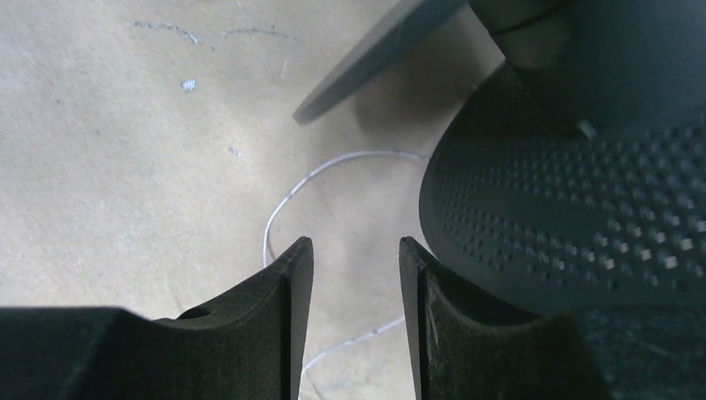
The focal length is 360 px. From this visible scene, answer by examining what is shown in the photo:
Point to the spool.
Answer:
(566, 217)

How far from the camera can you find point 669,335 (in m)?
0.03

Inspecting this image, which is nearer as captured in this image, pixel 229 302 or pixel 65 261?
pixel 229 302

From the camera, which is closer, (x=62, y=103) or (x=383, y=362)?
(x=62, y=103)

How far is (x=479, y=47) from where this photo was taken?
19.8 centimetres

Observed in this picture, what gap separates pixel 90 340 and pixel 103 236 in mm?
174

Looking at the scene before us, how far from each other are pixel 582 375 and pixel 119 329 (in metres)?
0.05

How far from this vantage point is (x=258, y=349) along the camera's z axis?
0.07m

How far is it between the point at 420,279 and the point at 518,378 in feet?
0.19

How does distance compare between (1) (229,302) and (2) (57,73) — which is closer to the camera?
(1) (229,302)

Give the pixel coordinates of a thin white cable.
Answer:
(287, 197)

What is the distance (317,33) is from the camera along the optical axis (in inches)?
7.02

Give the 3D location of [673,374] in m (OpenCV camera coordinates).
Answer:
(0.027, 0.014, 0.031)

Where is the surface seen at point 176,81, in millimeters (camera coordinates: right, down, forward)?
(-86, -59, 169)

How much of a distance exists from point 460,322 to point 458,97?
0.538ft

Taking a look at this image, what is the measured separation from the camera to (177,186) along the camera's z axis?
178mm

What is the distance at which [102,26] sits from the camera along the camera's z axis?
0.517 feet

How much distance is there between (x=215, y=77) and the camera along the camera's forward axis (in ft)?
0.56

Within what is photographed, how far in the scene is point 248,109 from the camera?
0.18 metres
